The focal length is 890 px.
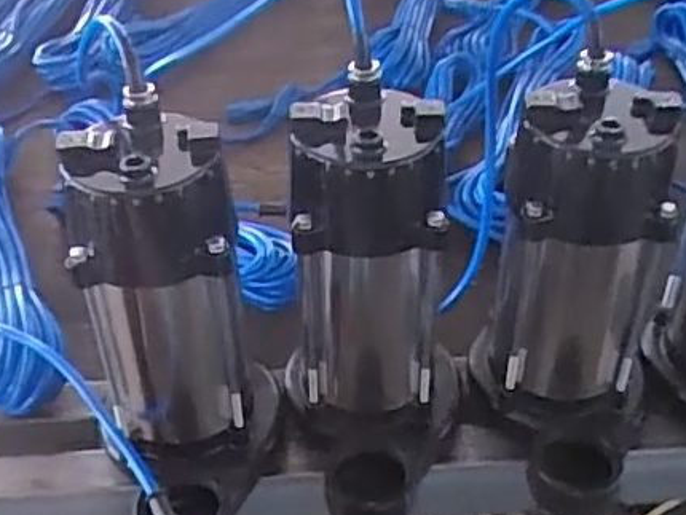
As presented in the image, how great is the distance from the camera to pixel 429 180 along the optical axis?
0.487 meters

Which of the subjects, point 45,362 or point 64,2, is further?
point 64,2

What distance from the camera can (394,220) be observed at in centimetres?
49.2

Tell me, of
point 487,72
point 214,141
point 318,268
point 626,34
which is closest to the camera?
point 214,141

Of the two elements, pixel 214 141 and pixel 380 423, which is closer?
pixel 214 141

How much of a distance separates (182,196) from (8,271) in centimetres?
29.0

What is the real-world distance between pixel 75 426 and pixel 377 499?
9.10 inches

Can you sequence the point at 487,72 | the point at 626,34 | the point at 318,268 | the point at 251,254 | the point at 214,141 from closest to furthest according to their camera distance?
the point at 214,141 < the point at 318,268 < the point at 251,254 < the point at 487,72 < the point at 626,34

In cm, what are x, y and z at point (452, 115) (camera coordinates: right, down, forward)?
(10.3, -13.4, 83.7)

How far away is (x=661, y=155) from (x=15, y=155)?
60.4 centimetres

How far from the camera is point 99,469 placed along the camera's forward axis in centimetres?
59.1

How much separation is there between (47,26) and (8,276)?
44.5 centimetres

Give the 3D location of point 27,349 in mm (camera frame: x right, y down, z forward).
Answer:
(-215, 63, 606)

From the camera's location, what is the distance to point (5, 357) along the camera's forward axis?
617 mm

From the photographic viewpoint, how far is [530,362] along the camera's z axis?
1.922ft

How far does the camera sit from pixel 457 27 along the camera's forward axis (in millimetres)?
976

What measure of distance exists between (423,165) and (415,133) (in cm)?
2.7

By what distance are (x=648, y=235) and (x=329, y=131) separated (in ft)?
0.622

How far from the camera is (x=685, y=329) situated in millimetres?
613

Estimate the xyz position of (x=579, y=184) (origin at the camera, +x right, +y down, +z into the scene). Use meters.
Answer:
(0.127, -0.039, 0.476)

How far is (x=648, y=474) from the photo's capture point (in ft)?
2.023

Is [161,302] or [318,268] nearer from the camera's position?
[161,302]

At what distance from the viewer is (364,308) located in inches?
22.97
